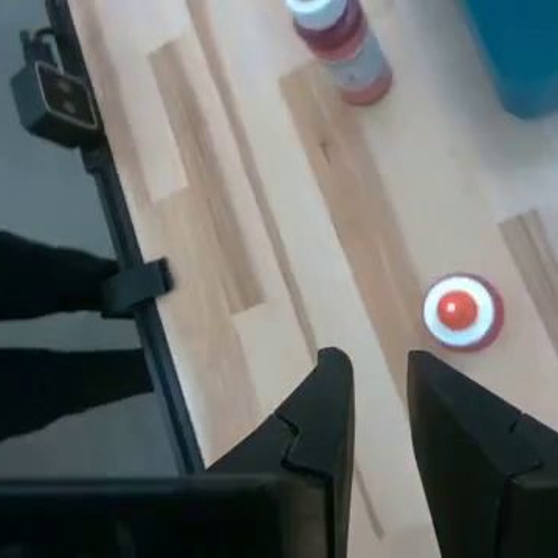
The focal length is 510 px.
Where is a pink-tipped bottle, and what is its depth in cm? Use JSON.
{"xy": [355, 61], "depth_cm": 27.0}
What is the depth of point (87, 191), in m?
1.512
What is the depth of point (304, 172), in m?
0.331
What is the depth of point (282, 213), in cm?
33.5
